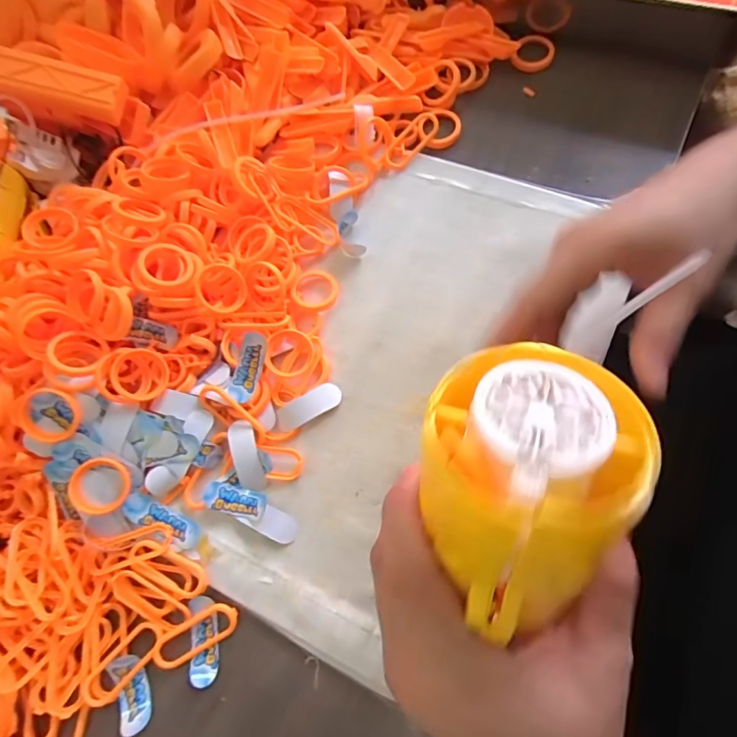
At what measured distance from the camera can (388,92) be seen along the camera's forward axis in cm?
36.7

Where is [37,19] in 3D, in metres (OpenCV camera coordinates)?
(-0.279, -0.294, 0.380)

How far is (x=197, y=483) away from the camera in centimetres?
30.0

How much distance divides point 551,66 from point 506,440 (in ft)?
1.283

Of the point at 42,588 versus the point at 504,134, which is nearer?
the point at 42,588

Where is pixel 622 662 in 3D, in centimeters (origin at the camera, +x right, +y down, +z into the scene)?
(8.2, 9.5, 14.6)

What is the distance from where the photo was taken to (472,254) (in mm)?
324

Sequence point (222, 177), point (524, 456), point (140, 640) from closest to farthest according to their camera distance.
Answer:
point (524, 456)
point (140, 640)
point (222, 177)

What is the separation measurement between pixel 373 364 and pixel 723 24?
33.4 cm

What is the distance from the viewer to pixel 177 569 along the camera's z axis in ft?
0.942

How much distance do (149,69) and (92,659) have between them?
0.437 metres

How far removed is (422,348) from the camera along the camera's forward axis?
1.024 ft

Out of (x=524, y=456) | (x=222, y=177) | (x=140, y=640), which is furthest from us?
(x=222, y=177)

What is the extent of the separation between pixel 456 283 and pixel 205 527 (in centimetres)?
23.5

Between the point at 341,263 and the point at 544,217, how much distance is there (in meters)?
0.152

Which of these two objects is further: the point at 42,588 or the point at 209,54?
the point at 209,54

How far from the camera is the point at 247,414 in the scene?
30.1 cm

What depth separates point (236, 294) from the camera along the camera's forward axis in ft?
1.066

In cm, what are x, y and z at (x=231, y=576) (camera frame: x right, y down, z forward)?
(-8.5, 13.0, 28.1)

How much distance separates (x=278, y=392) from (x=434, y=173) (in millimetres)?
208

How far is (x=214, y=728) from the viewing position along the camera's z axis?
0.262 metres

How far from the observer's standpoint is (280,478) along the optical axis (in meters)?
0.294

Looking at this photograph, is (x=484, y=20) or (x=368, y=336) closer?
(x=368, y=336)
